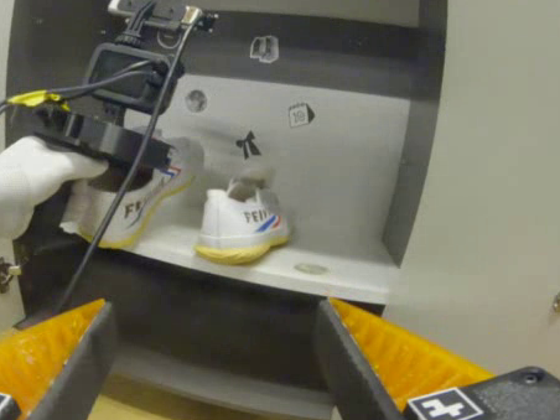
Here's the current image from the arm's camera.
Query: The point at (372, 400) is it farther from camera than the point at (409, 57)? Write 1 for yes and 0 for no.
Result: 0
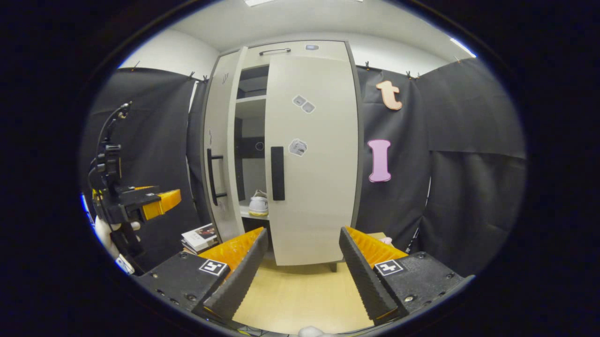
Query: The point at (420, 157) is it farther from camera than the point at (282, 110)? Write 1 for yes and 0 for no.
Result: 1
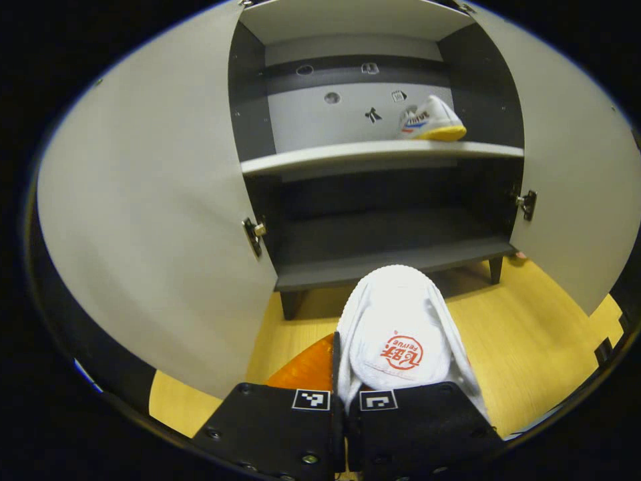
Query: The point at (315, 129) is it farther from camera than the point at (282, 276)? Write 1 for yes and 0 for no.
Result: 1
